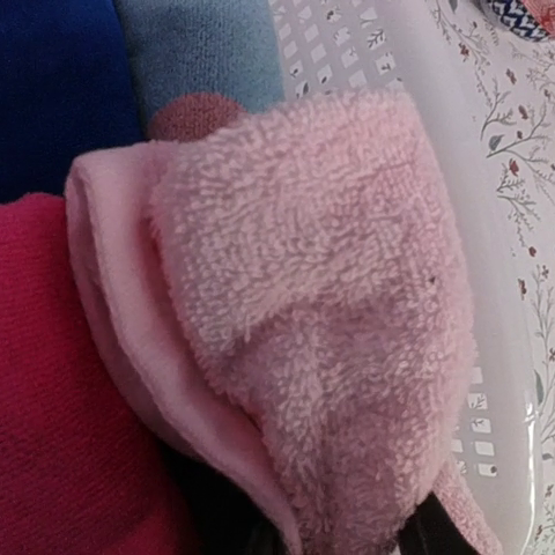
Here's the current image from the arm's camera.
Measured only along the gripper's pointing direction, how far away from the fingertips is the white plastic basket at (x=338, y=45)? about 9.5 centimeters
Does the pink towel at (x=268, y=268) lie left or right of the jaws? left
